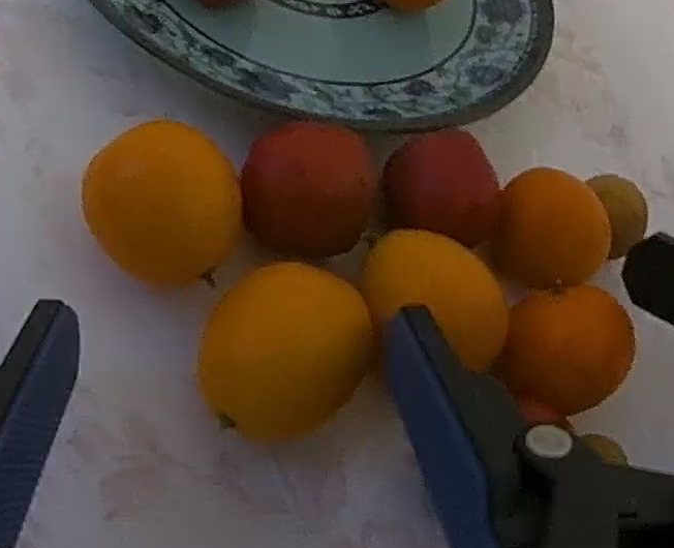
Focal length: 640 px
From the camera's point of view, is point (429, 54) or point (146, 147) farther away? Point (429, 54).
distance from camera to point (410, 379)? Approximately 10.9 centimeters.
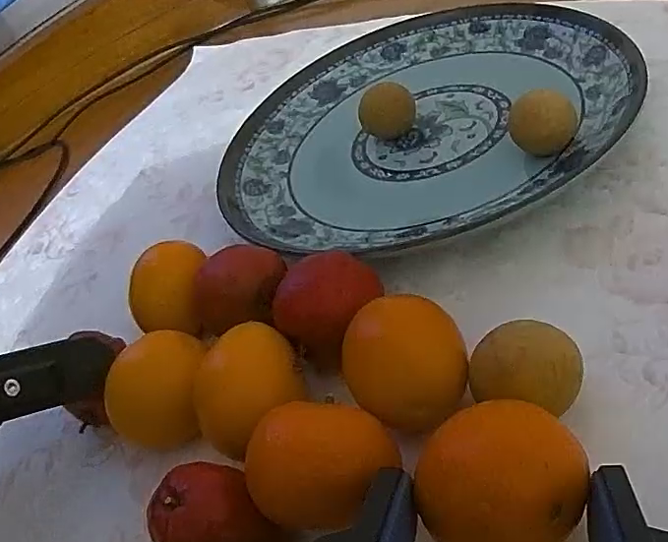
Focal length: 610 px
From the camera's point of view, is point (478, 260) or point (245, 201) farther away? Point (245, 201).
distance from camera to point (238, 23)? Approximately 52.5 centimeters.
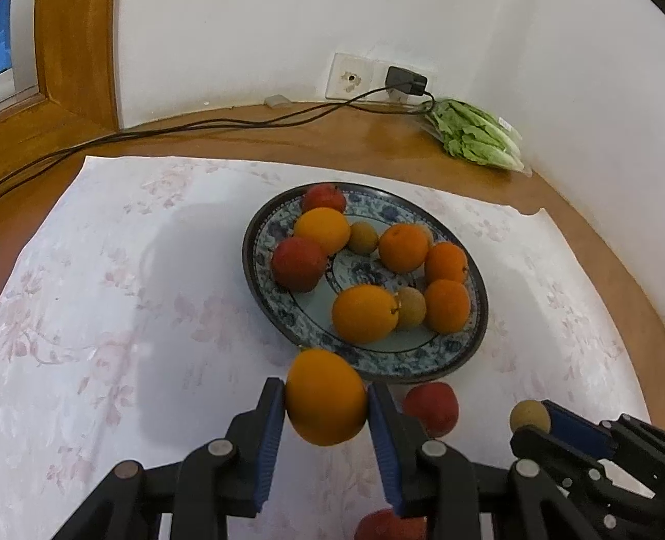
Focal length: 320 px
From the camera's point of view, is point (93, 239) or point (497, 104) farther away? Point (497, 104).
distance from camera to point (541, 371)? Approximately 20.5 centimeters.
